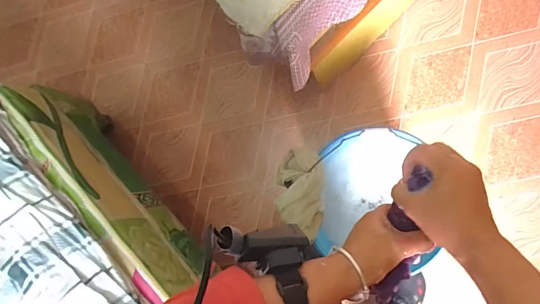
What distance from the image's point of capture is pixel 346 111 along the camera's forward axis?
113.2 centimetres

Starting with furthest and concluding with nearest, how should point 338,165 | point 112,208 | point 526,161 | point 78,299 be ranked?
point 526,161 → point 338,165 → point 112,208 → point 78,299

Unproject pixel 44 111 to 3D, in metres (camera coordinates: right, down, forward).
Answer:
(-0.498, -0.090, 0.865)

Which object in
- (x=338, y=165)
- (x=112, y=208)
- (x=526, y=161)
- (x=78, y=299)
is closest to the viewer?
(x=78, y=299)

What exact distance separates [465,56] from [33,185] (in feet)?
3.62

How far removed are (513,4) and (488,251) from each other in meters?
1.00

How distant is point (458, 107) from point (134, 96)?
38.85 inches

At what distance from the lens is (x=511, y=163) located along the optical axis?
40.21 inches

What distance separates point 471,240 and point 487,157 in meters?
0.84

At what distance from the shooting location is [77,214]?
2.445 feet

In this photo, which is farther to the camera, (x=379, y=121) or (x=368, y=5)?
(x=379, y=121)

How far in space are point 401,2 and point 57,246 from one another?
1.05m

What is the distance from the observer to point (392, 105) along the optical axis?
1.10m

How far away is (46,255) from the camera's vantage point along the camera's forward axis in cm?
69.8

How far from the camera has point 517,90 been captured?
1032 mm

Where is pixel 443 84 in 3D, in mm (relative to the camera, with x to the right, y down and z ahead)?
(500, -193, 1071)

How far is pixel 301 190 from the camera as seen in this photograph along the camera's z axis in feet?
2.43

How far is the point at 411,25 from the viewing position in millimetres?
1085

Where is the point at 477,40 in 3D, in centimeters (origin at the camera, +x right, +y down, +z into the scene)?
(58.9, -31.5, 105.2)

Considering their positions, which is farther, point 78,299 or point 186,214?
point 186,214

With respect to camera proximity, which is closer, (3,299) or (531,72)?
(3,299)

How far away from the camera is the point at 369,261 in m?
0.37

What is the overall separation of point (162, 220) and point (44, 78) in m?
0.66
